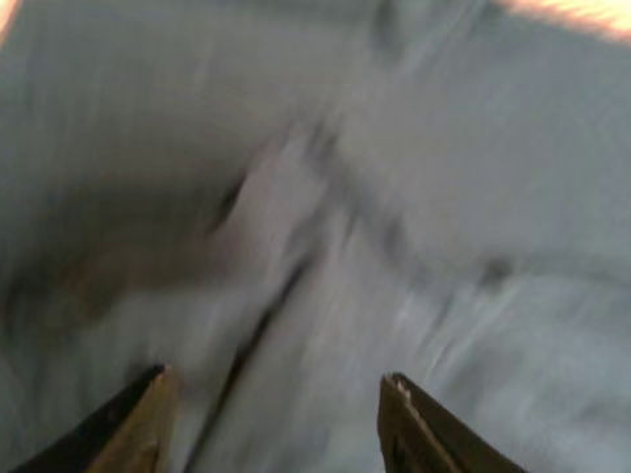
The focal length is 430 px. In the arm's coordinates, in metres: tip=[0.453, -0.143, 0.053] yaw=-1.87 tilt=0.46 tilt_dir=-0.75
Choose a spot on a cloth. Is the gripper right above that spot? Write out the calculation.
Cloth: pixel (446, 241)
Spot straight below the gripper: (243, 324)
Gap right in the image ≈ 0.079 m
Gap up in the image ≈ 0.030 m
Image right, in the arm's axes = (cos(yaw), sin(yaw)) = (cos(-1.87), sin(-1.87)) = (-0.295, -0.956)
Image up, in the arm's axes = (-sin(yaw), cos(yaw)) = (0.956, -0.295)
Move = gap right × image right + gap up × image up = 0.079 × (-0.295, -0.956) + 0.030 × (0.956, -0.295) = (0.005, -0.084) m
Target = tip + move = (0.453, -0.143) + (0.005, -0.084) = (0.458, -0.227) m
Length of the move = √(0.005² + (-0.084)²) = 0.084 m
Lined up (within 0.02 m)? 0.084 ≥ 0.02, so no
